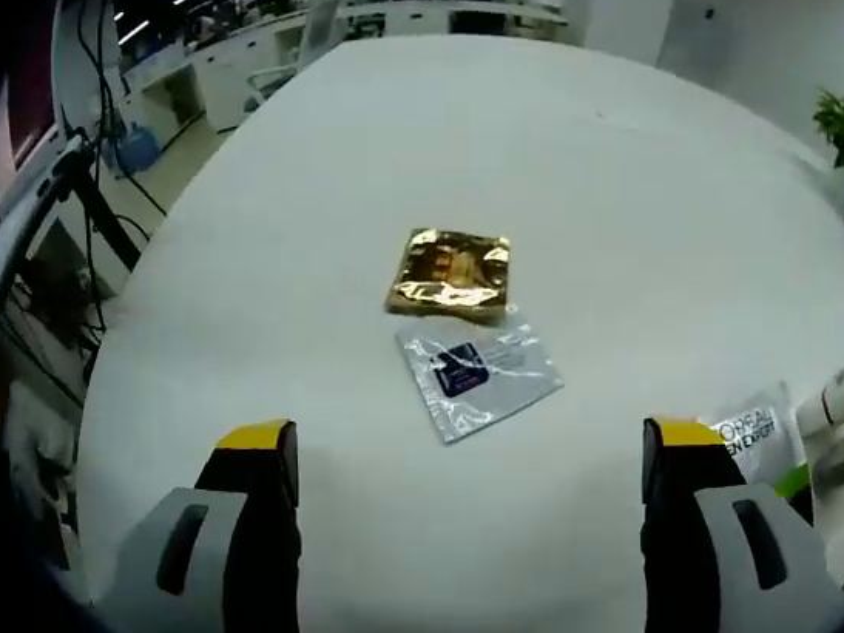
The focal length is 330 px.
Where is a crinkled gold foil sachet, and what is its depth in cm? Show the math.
Pixel: (449, 275)
Edge pixels: (398, 269), (508, 283)
Apparent size = sqrt((508 - 398)**2 + (283 - 269)**2) = 111 px
Real size ~ 6.4 cm
Distance = focal length * real size / apparent size = 330 * 6.4 / 111 = 19.0 cm
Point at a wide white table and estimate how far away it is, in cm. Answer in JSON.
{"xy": [584, 182], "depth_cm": 25.1}
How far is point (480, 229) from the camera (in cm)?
21.1
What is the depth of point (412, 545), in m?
0.101
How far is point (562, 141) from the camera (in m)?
0.296
